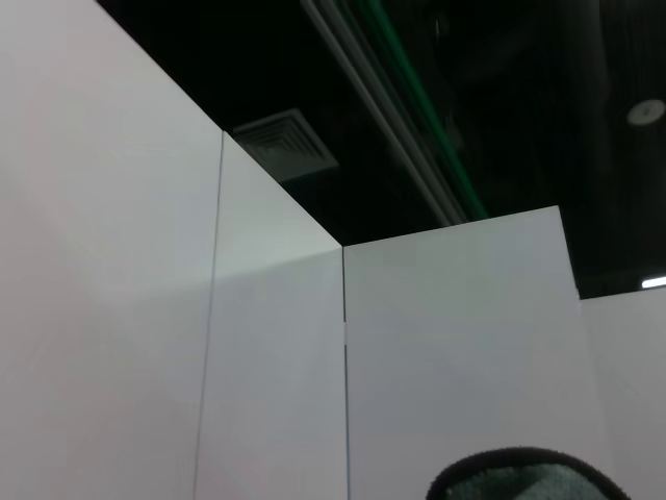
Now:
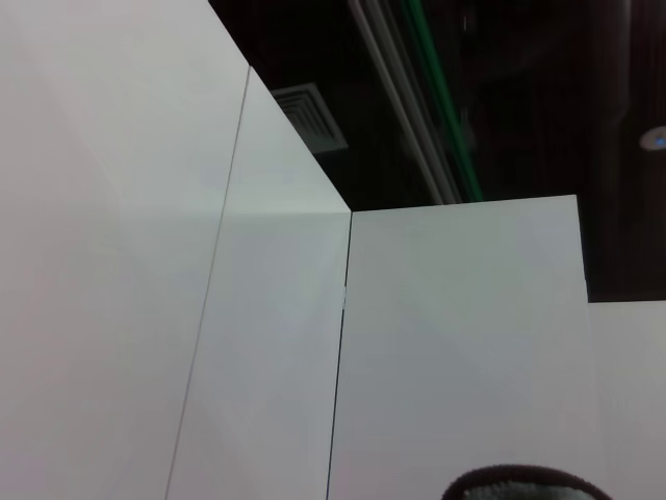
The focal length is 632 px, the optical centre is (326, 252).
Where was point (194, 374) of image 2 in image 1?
[202, 445]
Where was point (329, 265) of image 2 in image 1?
[326, 304]
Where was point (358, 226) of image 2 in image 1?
[351, 260]
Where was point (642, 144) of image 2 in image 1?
[630, 119]
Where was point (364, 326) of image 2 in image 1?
[368, 359]
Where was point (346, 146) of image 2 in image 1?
[336, 164]
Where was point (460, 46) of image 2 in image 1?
[434, 53]
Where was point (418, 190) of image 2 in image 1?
[413, 196]
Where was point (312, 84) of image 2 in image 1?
[295, 110]
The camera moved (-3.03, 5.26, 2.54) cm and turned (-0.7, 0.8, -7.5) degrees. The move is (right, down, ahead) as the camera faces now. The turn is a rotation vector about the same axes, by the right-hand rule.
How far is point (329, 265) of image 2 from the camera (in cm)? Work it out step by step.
Match in image 1: (326, 304)
Lens distortion: small
With the camera's turn undone = (326, 304) rotated by (0.7, -0.8, 7.5) degrees = (311, 295)
Parallax in y = 295 - 265 = 30 px
Pixels from centre = 295 - 252 = 43 px
Depth = (focal length · move down - pixels from centre · move ahead) / parallax = (632 · 5.26 - 43 · 2.54) / 30 = (3324.32 - 109.22) / 30 = 3215.1 / 30 = 107.2 cm
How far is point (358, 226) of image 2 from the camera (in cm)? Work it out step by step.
Match in image 1: (351, 260)
Lens distortion: small
With the camera's turn undone = (351, 260) rotated by (0.7, -0.8, 7.5) degrees = (341, 255)
Parallax in y = 255 - 226 = 29 px
Pixels from centre = 255 - 252 = 3 px
Depth = (focal length · move down - pixels from centre · move ahead) / parallax = (632 · 5.26 - 3 · 2.54) / 29 = (3324.32 - 7.62) / 29 = 3316.7 / 29 = 114.4 cm
